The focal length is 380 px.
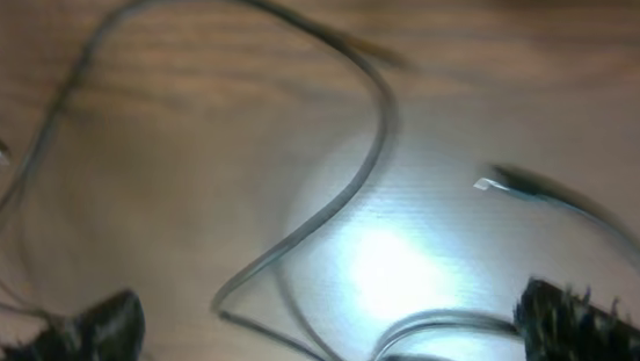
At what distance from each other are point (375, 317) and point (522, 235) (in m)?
0.10

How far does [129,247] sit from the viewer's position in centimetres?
28.2

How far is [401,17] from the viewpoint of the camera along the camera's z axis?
0.19m

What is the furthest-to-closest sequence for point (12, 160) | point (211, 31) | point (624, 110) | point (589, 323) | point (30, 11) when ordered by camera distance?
point (12, 160) → point (30, 11) → point (211, 31) → point (624, 110) → point (589, 323)

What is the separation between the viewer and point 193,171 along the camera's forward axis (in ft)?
0.81

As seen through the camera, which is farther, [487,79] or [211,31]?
[211,31]

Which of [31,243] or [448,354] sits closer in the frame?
[448,354]

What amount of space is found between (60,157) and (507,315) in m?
0.32

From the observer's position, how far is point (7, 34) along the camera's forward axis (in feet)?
0.87

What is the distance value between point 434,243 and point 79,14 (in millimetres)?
263

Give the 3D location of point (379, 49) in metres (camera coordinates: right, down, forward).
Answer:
(0.031, -0.067, 0.193)

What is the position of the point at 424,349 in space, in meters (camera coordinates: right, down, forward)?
(0.065, 0.104, 0.229)

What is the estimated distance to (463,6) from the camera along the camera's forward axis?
0.581 feet

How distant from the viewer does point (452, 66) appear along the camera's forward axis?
0.607 feet

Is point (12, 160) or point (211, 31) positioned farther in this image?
point (12, 160)

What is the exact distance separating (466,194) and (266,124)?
119 millimetres

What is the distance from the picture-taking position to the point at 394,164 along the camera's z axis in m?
0.21

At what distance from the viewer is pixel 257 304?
10.20 inches

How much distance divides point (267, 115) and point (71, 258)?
0.22 metres

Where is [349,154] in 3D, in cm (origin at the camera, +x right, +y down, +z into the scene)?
(1.7, -1.4, 21.2)

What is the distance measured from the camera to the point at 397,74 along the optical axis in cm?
19.4

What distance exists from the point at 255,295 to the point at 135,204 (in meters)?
0.11

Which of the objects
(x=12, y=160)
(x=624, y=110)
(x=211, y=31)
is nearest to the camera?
(x=624, y=110)
